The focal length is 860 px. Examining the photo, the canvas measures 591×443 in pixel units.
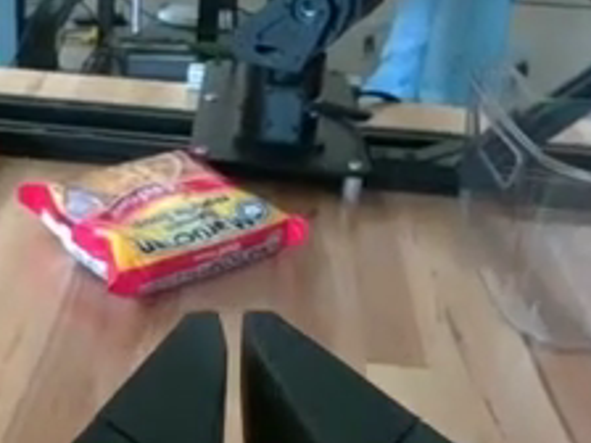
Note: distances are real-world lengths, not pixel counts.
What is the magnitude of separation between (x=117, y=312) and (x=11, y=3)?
1.333 meters

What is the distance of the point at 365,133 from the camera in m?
0.676

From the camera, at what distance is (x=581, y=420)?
0.436 metres

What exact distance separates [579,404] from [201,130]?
12.65 inches

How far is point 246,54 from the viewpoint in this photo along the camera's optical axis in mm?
597

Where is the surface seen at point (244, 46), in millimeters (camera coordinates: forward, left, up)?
(596, 38, 123)

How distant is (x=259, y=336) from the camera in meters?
0.099

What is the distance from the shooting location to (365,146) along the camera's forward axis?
2.169ft

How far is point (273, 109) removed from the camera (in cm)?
61.5

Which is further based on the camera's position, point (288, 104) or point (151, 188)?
point (288, 104)

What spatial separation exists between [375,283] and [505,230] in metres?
0.079

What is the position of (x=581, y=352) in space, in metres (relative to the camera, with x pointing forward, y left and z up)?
(0.486, -0.150, -0.069)

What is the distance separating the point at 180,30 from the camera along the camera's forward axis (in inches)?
115.98

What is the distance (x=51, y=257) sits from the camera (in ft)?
1.645

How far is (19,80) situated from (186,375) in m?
0.710

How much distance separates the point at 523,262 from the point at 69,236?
10.11 inches

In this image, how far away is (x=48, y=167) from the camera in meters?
0.604

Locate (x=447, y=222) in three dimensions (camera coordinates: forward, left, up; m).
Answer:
(0.602, -0.099, 0.000)

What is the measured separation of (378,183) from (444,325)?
0.167 m
